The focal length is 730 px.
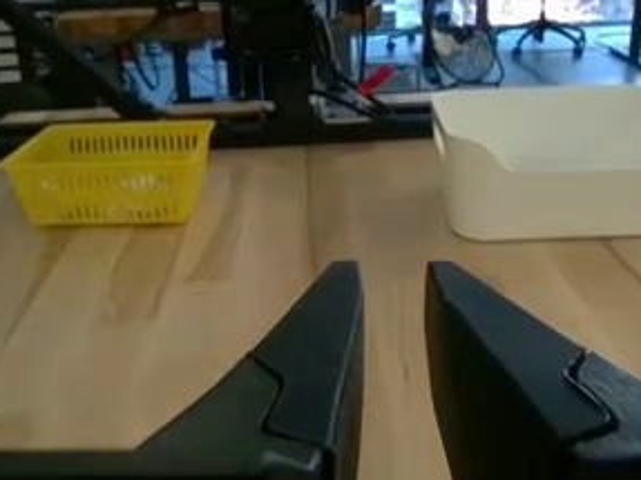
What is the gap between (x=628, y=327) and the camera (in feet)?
1.400

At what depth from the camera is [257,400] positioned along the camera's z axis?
0.067m

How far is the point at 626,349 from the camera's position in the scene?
1.333ft

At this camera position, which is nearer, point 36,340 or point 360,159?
point 36,340

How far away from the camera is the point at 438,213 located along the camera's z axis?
586 millimetres

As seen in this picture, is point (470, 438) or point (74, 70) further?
point (74, 70)

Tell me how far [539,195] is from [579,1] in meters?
4.215

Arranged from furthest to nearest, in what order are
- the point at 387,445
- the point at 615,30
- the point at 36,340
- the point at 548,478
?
the point at 615,30 → the point at 36,340 → the point at 387,445 → the point at 548,478

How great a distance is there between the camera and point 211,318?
1.506ft

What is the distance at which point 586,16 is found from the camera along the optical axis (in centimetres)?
426.5

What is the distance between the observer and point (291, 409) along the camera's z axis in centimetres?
6.5

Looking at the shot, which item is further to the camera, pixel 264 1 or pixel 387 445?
pixel 264 1

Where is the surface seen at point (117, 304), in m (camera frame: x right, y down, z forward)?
(-0.130, 0.041, 0.479)

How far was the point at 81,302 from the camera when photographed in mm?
484

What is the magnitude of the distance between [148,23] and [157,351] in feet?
4.495

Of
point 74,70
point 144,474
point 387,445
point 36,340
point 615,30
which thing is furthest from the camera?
point 615,30

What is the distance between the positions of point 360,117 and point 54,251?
0.353 meters

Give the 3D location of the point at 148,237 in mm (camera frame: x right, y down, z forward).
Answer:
(-132, -3, 570)

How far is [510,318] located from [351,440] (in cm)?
2.3

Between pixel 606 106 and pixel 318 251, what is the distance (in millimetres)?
283

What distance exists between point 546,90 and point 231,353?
35.8 centimetres

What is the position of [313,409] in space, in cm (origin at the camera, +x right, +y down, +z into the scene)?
(-0.1, 1.5, 6.6)

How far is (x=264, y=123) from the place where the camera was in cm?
75.3
